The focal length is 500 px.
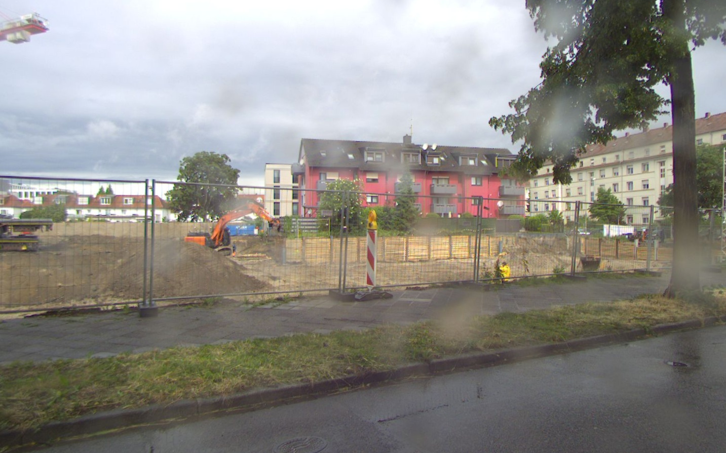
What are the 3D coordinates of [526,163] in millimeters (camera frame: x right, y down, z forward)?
(3220, -1185, 9866)

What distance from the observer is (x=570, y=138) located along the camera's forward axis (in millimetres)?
8928

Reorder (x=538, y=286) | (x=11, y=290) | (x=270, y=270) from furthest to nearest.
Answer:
(x=270, y=270) > (x=11, y=290) > (x=538, y=286)

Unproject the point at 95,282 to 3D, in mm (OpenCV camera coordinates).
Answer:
(-14584, 2925, 26927)

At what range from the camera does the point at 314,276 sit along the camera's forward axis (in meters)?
34.4

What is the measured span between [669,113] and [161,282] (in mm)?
25028

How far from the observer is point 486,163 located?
249ft

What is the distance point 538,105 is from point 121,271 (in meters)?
25.0

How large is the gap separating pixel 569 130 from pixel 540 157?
0.86 m

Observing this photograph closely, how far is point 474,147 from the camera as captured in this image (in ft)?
262

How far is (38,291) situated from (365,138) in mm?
54726

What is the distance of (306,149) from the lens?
69568 mm

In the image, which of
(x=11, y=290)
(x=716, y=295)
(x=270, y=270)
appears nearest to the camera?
(x=716, y=295)

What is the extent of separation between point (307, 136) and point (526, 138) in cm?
6517

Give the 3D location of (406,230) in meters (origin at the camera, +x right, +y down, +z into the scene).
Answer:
(4.79, 0.37, 55.23)

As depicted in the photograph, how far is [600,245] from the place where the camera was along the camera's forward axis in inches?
2573

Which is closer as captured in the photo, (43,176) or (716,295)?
(43,176)

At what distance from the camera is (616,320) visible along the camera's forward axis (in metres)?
7.47

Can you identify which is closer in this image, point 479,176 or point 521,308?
point 521,308

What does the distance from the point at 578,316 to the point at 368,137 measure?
227ft

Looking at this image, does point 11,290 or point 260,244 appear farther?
point 260,244

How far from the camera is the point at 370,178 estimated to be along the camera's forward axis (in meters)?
68.8

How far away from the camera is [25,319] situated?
2062 cm
